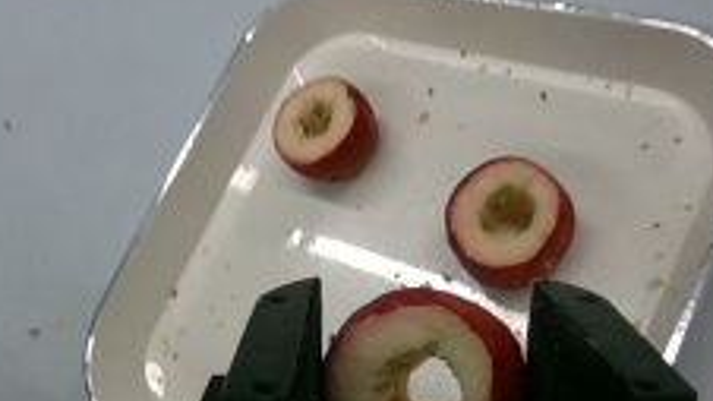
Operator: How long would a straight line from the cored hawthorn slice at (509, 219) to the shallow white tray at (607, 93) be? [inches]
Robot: The Euclidean distance from the cored hawthorn slice at (509, 219) to the shallow white tray at (607, 93) measures 1.8 in.
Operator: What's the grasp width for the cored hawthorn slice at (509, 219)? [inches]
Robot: The width of the cored hawthorn slice at (509, 219) is 1.2 in.
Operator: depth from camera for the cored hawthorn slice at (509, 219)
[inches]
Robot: In this image, the depth of the cored hawthorn slice at (509, 219) is roughly 6.4 in.
